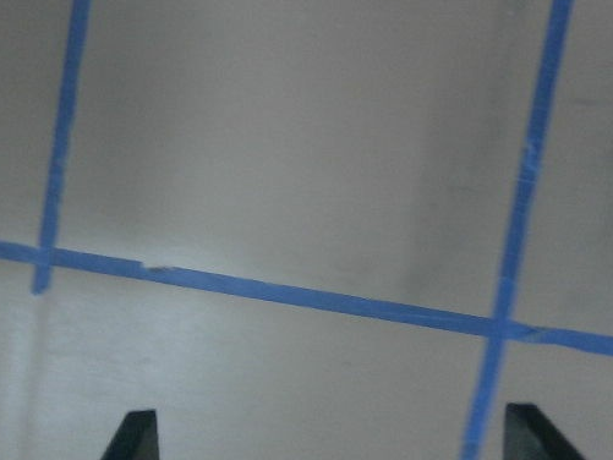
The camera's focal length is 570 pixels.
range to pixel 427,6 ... 11.3 inches
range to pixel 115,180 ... 11.9 inches
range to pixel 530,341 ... 11.8 inches
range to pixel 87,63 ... 11.7 inches
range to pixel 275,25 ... 11.5 inches
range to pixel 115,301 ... 12.2 inches
